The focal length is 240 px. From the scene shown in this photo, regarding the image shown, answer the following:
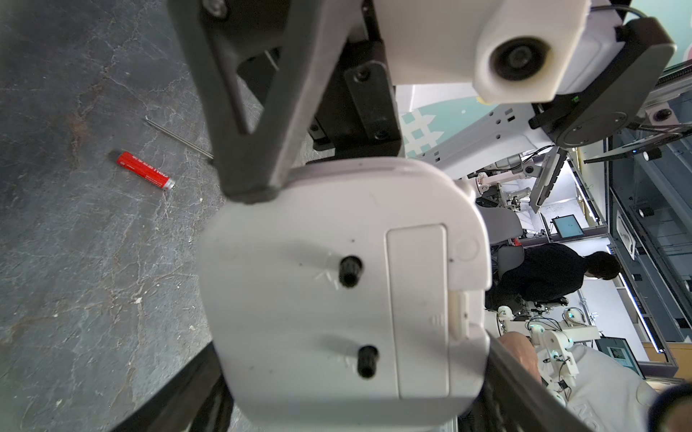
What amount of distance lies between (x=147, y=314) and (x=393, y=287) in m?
0.264

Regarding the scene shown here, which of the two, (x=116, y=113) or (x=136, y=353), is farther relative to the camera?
(x=116, y=113)

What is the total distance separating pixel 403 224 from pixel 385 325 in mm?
26

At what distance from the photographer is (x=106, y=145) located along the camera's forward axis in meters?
0.229

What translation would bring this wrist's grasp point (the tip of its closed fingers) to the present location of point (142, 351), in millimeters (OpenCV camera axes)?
(-184, 68, 119)

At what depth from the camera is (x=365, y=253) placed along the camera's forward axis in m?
0.062

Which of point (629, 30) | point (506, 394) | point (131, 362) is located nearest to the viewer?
point (506, 394)

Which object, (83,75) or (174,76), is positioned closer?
(83,75)

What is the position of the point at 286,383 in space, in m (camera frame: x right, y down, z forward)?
(-0.018, 0.047, 0.070)

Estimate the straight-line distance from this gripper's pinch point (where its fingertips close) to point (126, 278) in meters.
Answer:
0.236

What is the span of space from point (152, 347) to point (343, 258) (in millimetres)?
261

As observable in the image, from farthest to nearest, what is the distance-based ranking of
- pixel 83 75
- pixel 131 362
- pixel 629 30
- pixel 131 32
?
pixel 131 32, pixel 83 75, pixel 131 362, pixel 629 30

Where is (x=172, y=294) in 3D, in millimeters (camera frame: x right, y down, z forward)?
(-176, 79, 240)

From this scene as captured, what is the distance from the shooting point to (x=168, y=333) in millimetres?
231

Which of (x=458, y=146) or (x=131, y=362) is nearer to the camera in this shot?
(x=131, y=362)

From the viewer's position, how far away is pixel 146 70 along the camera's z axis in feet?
0.890

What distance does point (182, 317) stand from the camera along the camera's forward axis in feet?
0.797

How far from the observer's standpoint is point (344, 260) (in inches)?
2.44

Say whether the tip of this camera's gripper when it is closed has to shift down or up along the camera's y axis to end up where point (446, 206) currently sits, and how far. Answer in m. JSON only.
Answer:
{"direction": "up", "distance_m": 0.051}

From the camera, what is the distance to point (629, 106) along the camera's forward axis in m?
0.216

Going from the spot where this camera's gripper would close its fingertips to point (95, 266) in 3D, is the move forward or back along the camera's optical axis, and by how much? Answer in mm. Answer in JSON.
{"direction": "forward", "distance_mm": 110}

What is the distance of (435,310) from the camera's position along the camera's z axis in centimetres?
6.4

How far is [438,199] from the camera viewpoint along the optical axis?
2.33 inches

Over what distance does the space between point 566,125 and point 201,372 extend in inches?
13.42

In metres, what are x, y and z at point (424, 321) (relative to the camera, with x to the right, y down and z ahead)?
(0.020, 0.028, 0.064)

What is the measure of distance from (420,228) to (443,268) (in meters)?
0.012
